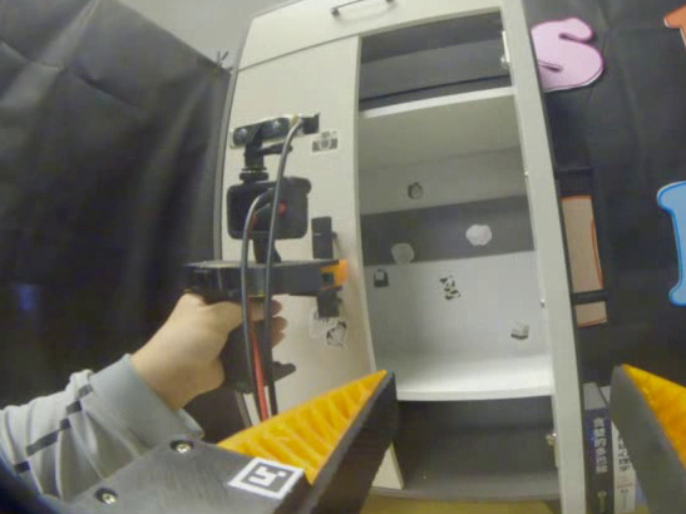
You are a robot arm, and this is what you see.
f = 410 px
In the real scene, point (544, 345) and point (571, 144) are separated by 0.461 m, point to point.
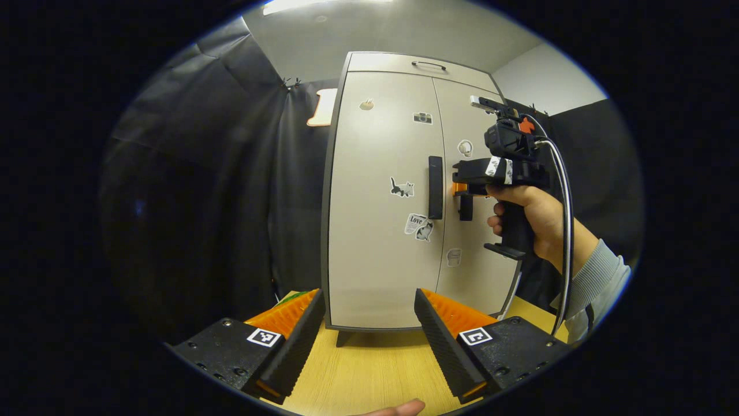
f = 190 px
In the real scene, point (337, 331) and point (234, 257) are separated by 0.449 m, point to point.
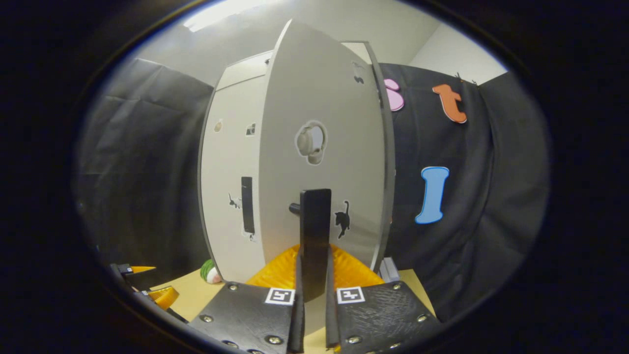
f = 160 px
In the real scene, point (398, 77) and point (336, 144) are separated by 0.746 m, point to point.
